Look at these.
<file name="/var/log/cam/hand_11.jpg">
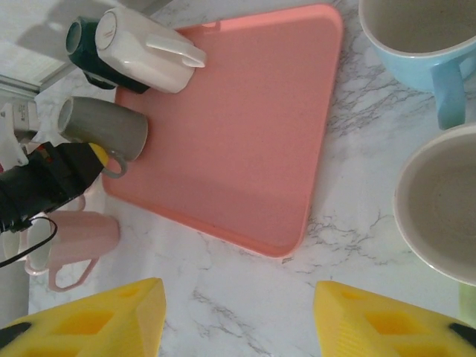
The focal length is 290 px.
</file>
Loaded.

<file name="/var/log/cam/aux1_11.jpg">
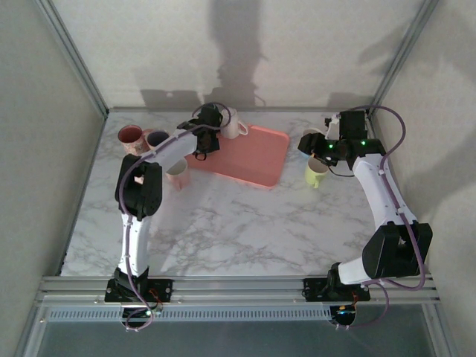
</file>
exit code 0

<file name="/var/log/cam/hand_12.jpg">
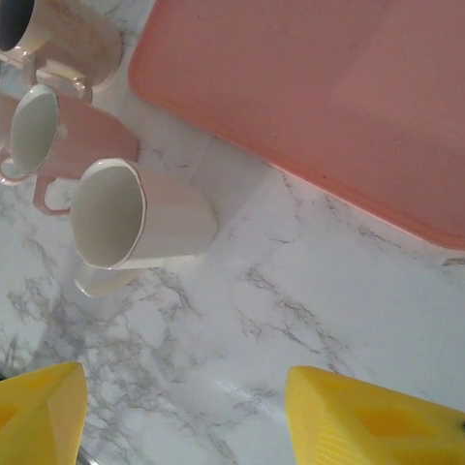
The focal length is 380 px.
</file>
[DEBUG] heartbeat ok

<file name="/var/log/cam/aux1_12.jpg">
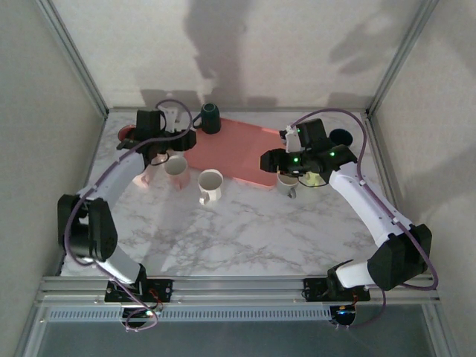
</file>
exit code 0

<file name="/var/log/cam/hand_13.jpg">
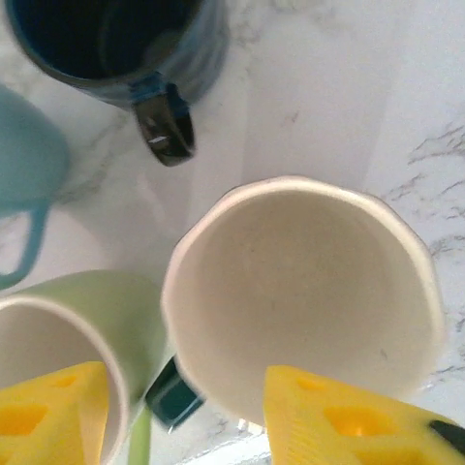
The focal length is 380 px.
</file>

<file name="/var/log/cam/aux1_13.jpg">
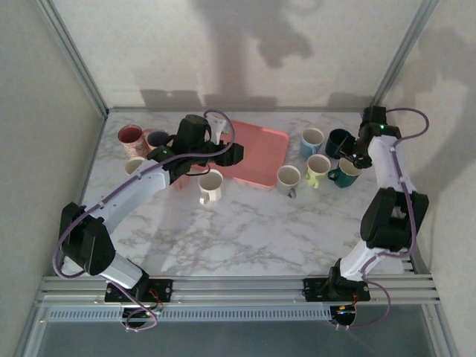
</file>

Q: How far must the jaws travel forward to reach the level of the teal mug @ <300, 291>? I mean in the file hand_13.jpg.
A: approx. 11.8cm
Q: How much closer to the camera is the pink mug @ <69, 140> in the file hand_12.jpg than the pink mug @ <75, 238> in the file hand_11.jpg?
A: 8.0cm
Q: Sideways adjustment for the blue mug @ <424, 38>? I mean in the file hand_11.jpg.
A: 15.8cm to the right
